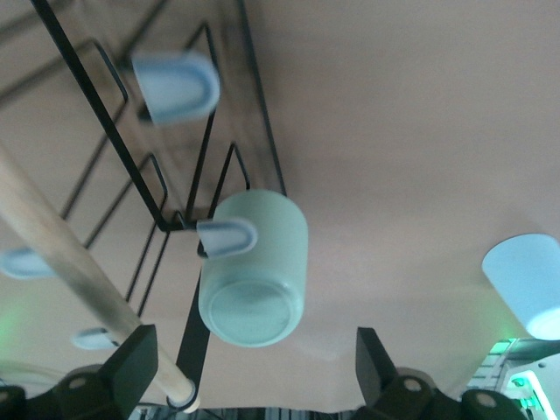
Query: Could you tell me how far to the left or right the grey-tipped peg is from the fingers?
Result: Left by 1.5 centimetres
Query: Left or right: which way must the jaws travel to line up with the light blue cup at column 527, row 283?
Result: Right
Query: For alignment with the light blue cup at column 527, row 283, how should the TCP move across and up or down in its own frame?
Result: Right by 24.7 centimetres and down by 2.8 centimetres
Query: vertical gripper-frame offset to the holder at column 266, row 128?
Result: Up by 11.4 centimetres
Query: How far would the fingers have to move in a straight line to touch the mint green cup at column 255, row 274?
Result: Around 3.9 centimetres
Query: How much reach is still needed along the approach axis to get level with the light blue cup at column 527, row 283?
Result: Around 15.2 centimetres
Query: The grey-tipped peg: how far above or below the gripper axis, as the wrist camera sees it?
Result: Up by 4.9 centimetres
